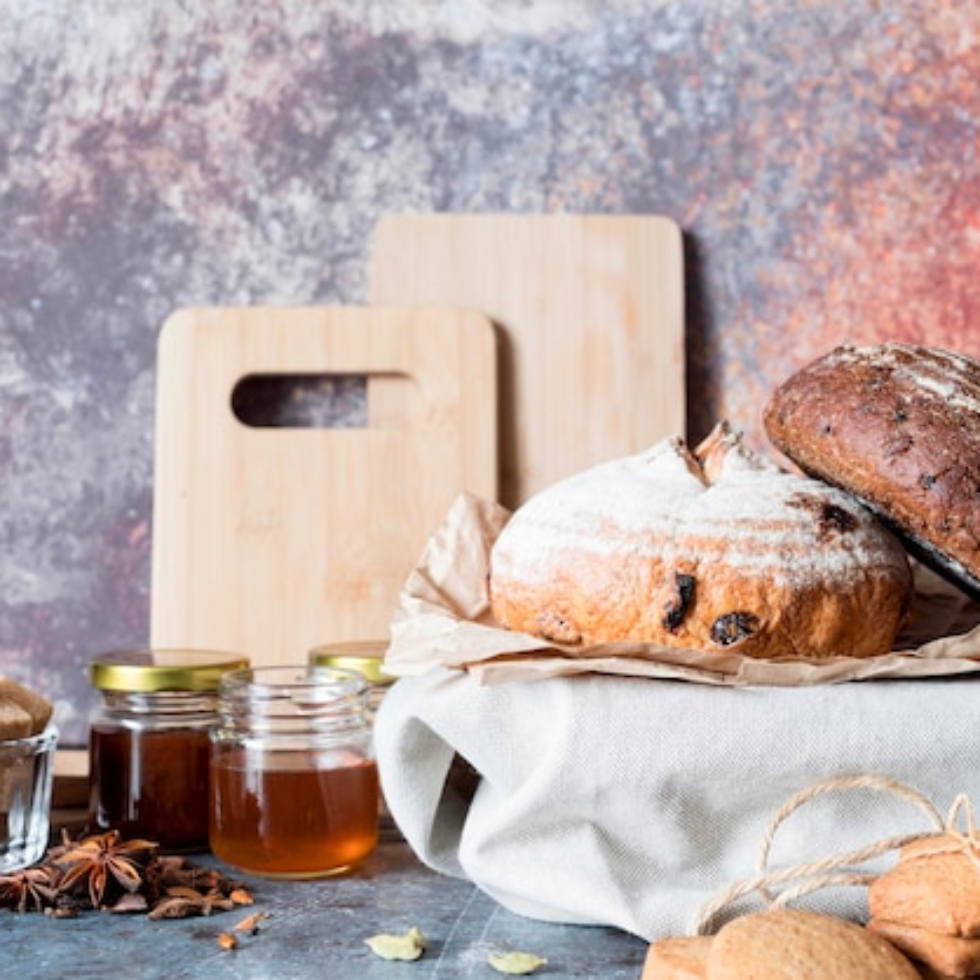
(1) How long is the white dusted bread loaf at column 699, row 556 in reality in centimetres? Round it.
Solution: 15
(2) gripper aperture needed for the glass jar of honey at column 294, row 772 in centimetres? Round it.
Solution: 6
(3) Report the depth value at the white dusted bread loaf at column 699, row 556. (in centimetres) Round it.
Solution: 93
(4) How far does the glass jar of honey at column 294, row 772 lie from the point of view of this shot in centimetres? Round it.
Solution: 98
